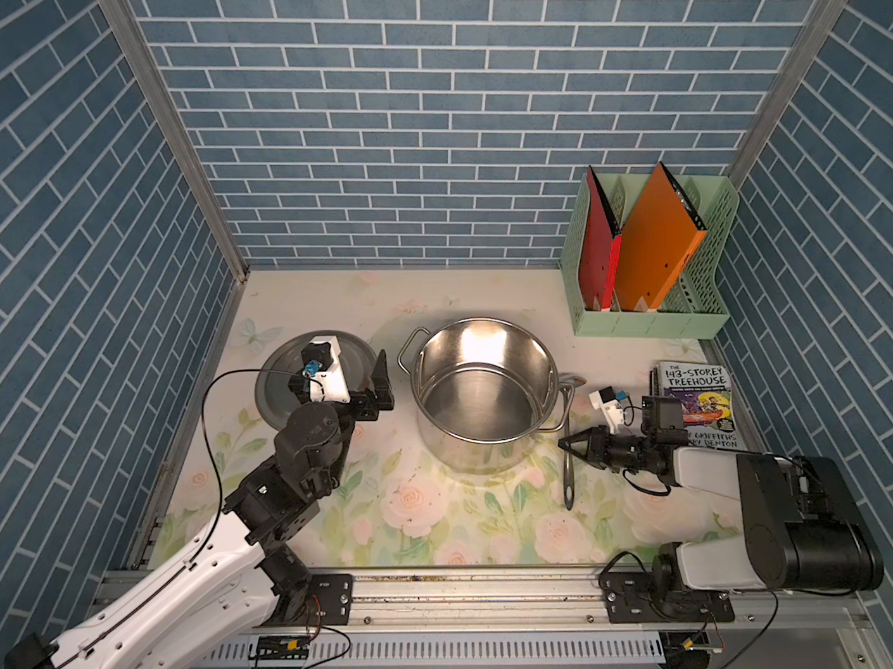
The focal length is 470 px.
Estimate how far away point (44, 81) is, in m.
0.653
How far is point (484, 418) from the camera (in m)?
1.061
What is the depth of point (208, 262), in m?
1.123
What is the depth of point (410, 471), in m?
0.886
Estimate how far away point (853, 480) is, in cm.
75.9
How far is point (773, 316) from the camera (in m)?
0.939
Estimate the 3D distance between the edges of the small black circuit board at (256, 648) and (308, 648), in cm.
8.1
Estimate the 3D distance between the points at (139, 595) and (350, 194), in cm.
83.9
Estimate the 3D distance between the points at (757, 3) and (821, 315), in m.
0.552
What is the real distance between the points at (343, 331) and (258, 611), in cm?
59.3
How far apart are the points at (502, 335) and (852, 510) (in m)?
0.501
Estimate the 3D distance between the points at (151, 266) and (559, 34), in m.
0.867
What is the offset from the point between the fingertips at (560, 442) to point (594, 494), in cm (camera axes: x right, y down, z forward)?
5.6, 8.8, -3.0
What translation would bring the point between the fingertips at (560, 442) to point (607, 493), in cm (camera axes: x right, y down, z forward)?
8.1, 8.7, -2.8
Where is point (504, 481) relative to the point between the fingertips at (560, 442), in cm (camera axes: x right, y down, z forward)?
-10.9, 6.8, -1.9
